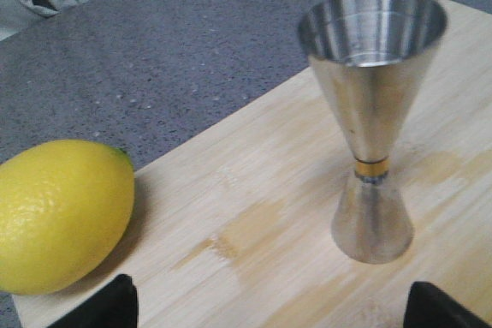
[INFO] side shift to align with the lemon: Left by 0.091 m.
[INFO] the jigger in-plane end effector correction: Right by 0.035 m, up by 0.065 m.
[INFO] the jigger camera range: 0.150 m.
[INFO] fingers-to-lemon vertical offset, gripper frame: Up by 0.004 m.
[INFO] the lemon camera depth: 0.190 m.
